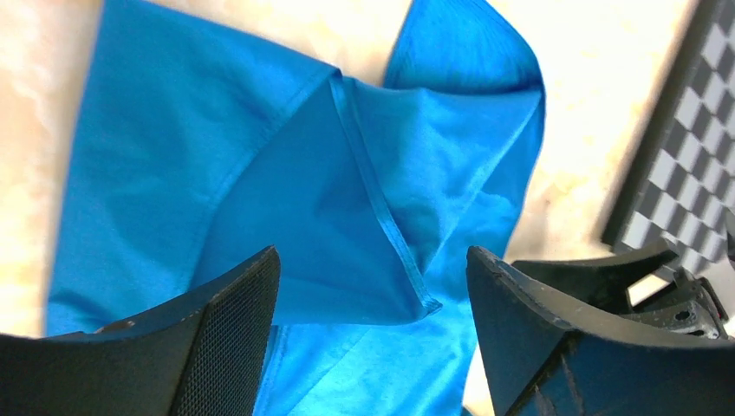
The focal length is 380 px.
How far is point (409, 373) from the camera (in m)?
0.32
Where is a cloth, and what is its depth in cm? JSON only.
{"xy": [243, 152], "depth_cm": 22.5}
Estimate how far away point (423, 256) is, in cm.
25.9
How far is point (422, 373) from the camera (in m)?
0.33
